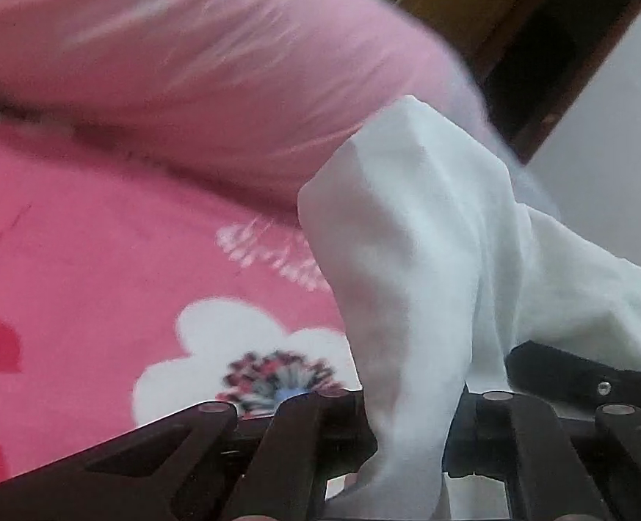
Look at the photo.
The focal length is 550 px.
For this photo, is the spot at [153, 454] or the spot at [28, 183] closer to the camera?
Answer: spot at [153, 454]
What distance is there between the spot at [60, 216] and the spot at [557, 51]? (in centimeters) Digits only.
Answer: 226
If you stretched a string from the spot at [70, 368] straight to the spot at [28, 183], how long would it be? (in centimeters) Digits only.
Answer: 19
